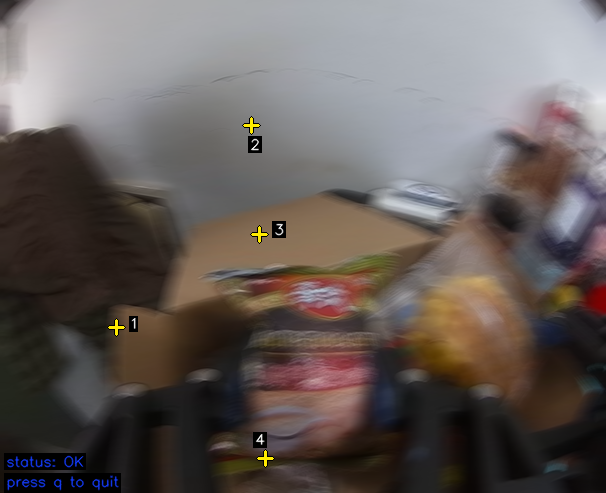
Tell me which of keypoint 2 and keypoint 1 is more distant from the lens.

keypoint 2

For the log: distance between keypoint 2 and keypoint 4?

approx. 46.9 cm

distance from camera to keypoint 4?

approx. 6.4 cm

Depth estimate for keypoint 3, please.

approx. 27.1 cm

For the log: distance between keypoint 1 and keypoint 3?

approx. 18.2 cm

